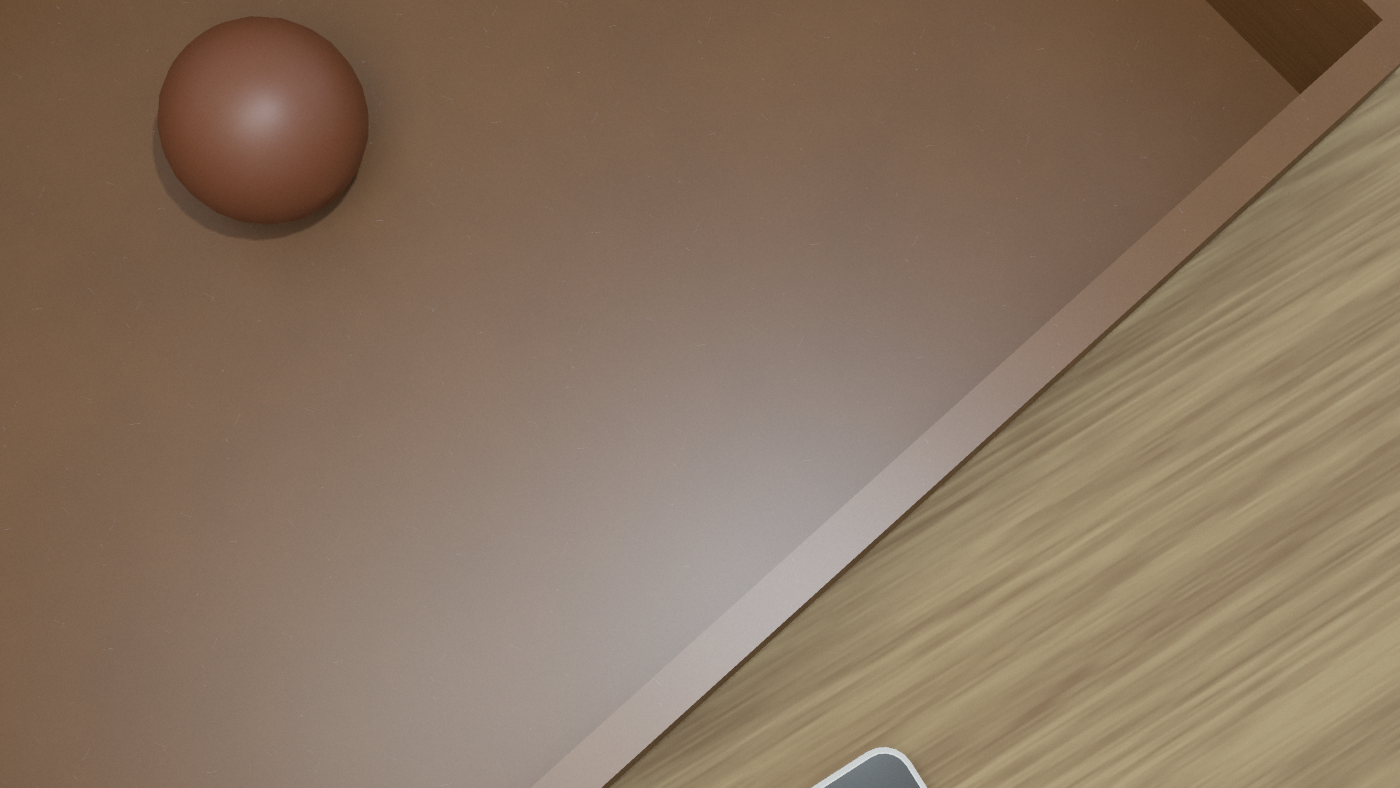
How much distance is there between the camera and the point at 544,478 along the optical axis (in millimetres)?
619

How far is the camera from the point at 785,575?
541mm

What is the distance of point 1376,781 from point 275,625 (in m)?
0.360

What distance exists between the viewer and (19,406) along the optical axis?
0.623m

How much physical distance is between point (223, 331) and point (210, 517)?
0.063m

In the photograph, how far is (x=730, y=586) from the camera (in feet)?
2.010

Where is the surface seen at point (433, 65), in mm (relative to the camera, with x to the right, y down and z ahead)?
(-92, -113, 647)

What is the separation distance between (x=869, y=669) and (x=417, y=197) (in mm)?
220

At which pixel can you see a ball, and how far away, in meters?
(263,120), 0.576 meters

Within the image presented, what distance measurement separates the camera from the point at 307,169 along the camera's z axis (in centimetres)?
58.7

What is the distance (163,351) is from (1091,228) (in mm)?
316

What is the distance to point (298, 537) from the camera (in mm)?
615

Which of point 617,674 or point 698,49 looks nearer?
point 617,674

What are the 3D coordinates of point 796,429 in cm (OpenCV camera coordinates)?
(3.2, 1.2, 62.3)

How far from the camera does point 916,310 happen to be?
0.631 metres

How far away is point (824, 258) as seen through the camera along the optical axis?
634 millimetres

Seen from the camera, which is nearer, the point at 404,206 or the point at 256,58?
the point at 256,58
